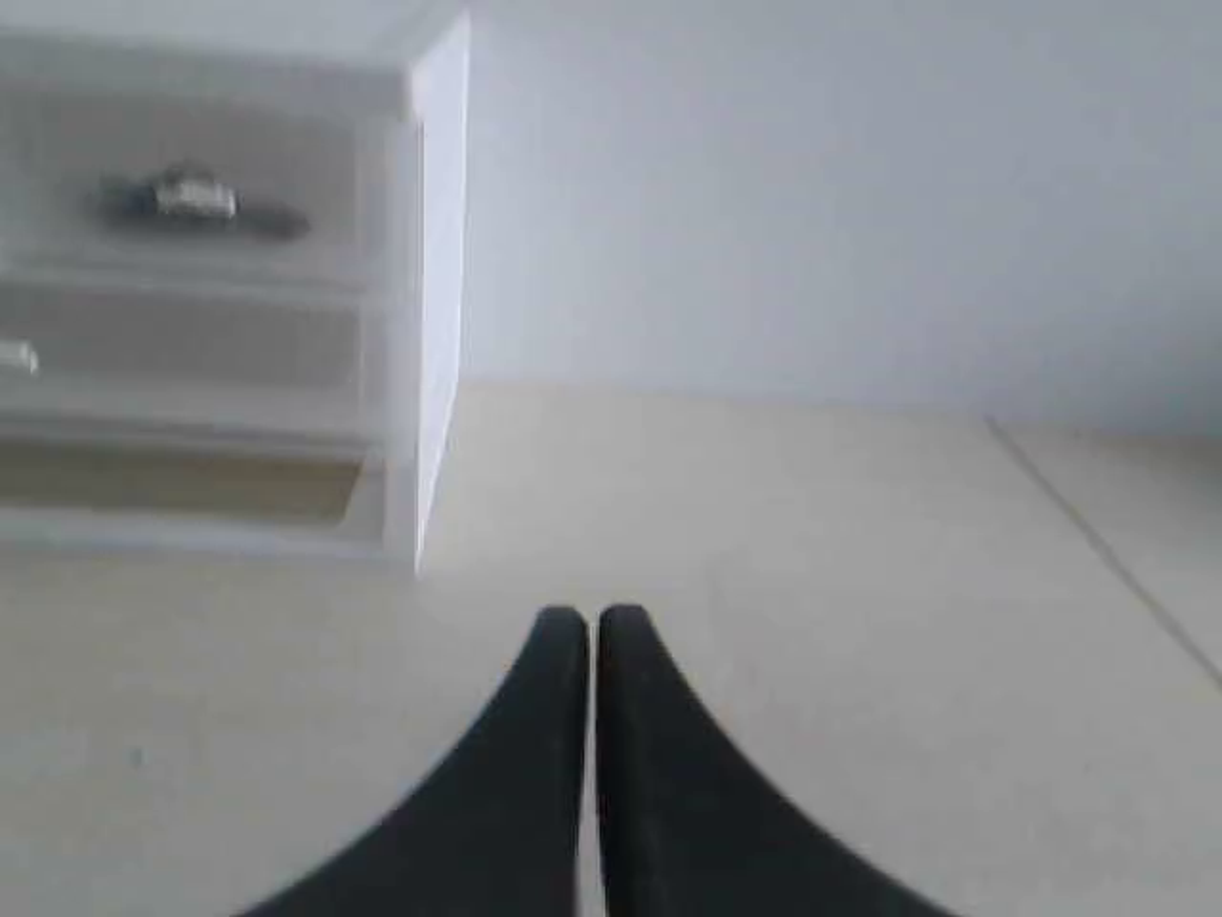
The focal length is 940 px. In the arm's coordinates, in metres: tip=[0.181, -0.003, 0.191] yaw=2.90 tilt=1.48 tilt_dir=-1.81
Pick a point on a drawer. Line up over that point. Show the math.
Drawer: at (77, 172)
Spot straight below the gripper: below the picture
Error right in the picture: about -0.213 m
Error up in the picture: about 0.298 m
Picture right, in the arm's axes = (cos(yaw), sin(yaw)) = (cos(2.90), sin(2.90)) = (-0.971, 0.239)
Picture up, in the arm's axes = (-sin(yaw), cos(yaw)) = (-0.239, -0.971)
Move = error right * picture right + error up * picture up = -0.213 * (-0.971, 0.239) + 0.298 * (-0.239, -0.971) = (0.136, -0.340) m
Target = tip + move = (0.181, -0.003) + (0.136, -0.340) = (0.317, -0.343) m
Length of the move = sqrt(0.136^2 + (-0.340)^2) = 0.366 m
Lined up already (within 0.02 m)? 0.366 >= 0.02, so no
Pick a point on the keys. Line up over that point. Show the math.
Keys: at (191, 201)
Spot straight below the gripper: below the picture
Error right in the picture: about -0.170 m
Error up in the picture: about 0.303 m
Picture right, in the arm's axes = (cos(yaw), sin(yaw)) = (cos(2.90), sin(2.90)) = (-0.971, 0.239)
Picture up, in the arm's axes = (-sin(yaw), cos(yaw)) = (-0.239, -0.971)
Move = error right * picture right + error up * picture up = -0.170 * (-0.971, 0.239) + 0.303 * (-0.239, -0.971) = (0.093, -0.335) m
Target = tip + move = (0.181, -0.003) + (0.093, -0.335) = (0.274, -0.338) m
Length of the move = sqrt(0.093^2 + (-0.335)^2) = 0.348 m
Lined up already (within 0.02 m)? 0.348 >= 0.02, so no
